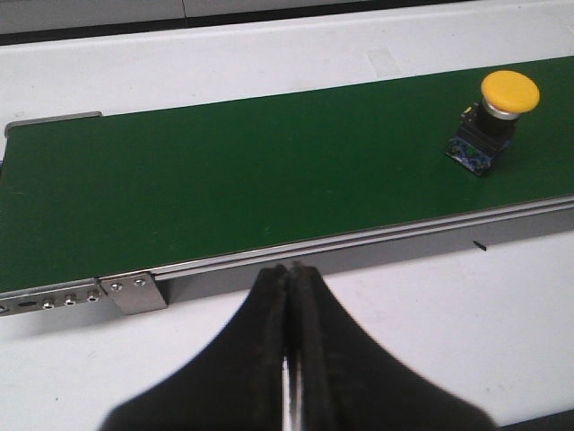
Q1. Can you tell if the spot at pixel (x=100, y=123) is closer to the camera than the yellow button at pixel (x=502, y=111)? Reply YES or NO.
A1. NO.

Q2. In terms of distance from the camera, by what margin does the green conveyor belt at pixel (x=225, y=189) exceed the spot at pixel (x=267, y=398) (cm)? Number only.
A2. 27.7

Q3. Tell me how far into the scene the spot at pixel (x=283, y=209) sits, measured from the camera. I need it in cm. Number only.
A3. 33.2

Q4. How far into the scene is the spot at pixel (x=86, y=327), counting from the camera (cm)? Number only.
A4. 34.9

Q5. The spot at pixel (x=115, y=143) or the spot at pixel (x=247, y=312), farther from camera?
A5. spot at pixel (x=115, y=143)

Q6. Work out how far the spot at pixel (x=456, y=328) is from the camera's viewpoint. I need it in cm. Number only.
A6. 35.8

